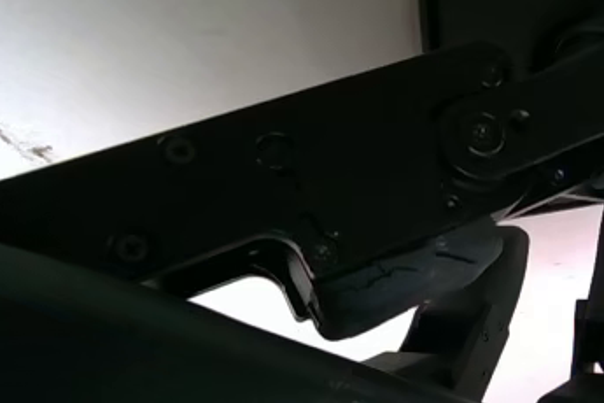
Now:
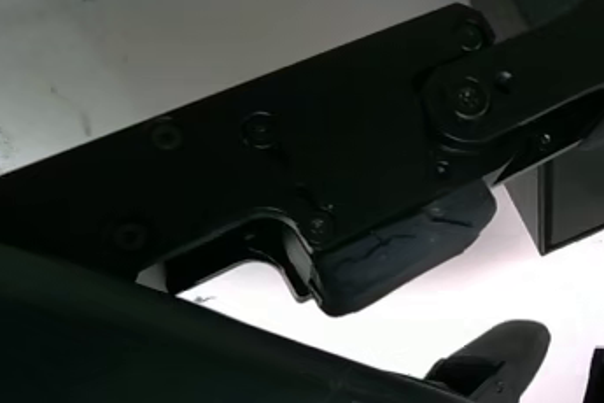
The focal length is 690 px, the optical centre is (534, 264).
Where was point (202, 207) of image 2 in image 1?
on the gripper
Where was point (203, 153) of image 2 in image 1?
on the gripper
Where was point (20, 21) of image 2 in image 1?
out of view
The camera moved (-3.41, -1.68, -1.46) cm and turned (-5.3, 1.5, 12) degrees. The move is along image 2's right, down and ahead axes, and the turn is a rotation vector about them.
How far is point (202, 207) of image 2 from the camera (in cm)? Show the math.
Match in image 1: it moves with the camera, so can't triangulate
Estimated depth ≈ 7.2 cm
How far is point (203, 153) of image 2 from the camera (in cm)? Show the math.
Match in image 1: it moves with the camera, so can't triangulate
Estimated depth ≈ 7.3 cm
